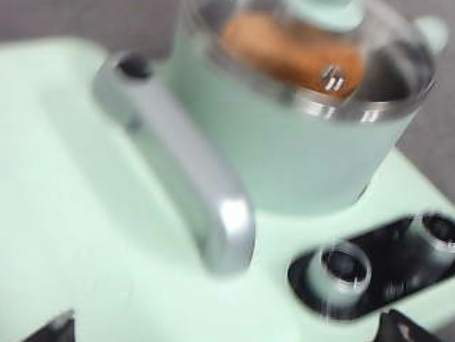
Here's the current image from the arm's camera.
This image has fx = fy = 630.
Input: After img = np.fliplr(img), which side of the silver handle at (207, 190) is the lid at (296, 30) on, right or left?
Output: Left
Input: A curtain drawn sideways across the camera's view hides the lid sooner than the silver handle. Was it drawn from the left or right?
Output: Right
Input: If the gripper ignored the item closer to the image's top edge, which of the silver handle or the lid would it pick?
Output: The silver handle
